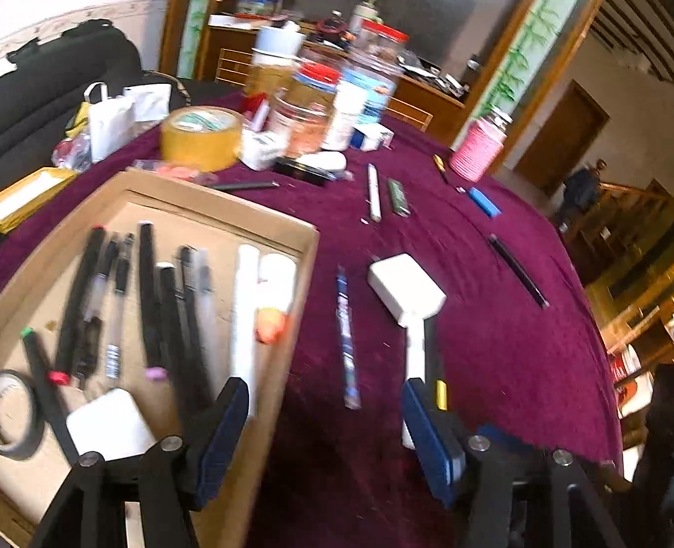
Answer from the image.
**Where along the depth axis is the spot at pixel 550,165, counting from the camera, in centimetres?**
Roughly 389.0 centimetres.

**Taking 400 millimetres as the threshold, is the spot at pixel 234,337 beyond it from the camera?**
nope

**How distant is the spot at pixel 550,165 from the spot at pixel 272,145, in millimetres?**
Best guess: 5354 millimetres.

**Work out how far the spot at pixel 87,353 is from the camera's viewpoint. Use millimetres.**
The depth is 141 millimetres.

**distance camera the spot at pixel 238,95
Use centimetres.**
That's 52.2 centimetres.

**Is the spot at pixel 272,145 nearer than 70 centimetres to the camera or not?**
yep

